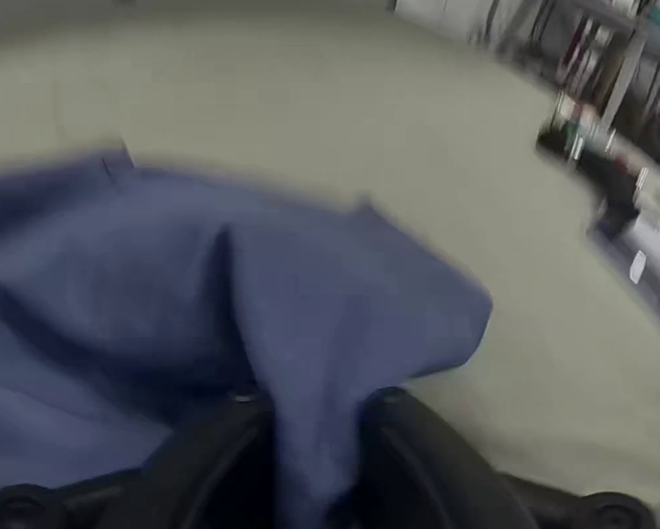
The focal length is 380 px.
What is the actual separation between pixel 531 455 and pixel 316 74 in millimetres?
441

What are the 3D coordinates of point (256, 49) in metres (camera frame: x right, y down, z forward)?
(-0.099, -0.285, 0.440)

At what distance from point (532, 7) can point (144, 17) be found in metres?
1.564

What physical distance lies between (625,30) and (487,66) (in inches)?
40.04

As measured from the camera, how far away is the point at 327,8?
699mm

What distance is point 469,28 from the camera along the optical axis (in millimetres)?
1817

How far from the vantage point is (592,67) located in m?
1.880

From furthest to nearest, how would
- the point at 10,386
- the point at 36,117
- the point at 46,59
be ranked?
1. the point at 46,59
2. the point at 36,117
3. the point at 10,386

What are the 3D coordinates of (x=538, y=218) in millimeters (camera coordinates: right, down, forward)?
(202, -39, 327)

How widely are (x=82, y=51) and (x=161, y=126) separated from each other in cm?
24.1

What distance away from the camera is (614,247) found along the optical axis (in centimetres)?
32.5

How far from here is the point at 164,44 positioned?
406 millimetres

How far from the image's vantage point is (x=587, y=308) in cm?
26.4

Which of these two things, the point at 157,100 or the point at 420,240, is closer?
the point at 420,240

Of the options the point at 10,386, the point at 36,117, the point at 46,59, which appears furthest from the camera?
the point at 46,59

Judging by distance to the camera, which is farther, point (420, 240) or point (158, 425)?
point (420, 240)

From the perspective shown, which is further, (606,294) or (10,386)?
(606,294)

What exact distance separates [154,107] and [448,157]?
11.55 inches

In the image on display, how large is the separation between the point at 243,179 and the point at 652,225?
49.8cm

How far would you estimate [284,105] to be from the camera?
352mm

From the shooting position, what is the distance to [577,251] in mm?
309

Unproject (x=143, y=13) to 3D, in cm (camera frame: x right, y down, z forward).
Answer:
(-32.3, -42.1, 49.2)

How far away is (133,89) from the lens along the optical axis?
12.50 inches
